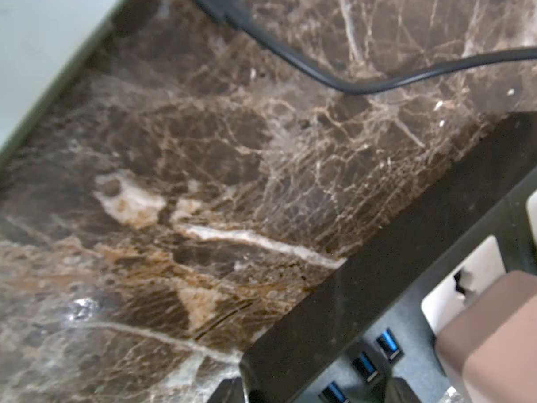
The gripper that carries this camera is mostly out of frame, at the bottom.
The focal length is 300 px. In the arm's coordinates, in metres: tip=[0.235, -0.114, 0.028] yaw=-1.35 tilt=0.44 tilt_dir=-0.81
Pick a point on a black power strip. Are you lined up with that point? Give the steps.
Black power strip: pixel (354, 335)
Going straight down, the gripper lands at: (310, 393)
Gap right in the image ≈ 0.011 m
Gap up in the image ≈ 0.021 m
Image right, in the arm's axes = (cos(yaw), sin(yaw)) = (cos(-1.35), sin(-1.35)) = (0.219, -0.976)
Image up, in the arm's axes = (-sin(yaw), cos(yaw)) = (0.976, 0.219)
Move = gap right × image right + gap up × image up = 0.011 × (0.219, -0.976) + 0.021 × (0.976, 0.219) = (0.023, -0.006) m
New position = tip + move = (0.235, -0.114) + (0.023, -0.006) = (0.258, -0.120) m
Distance to move = √(0.023² + (-0.006)²) = 0.024 m
Lined up (within 0.02 m)? 0.024 ≥ 0.02, so no
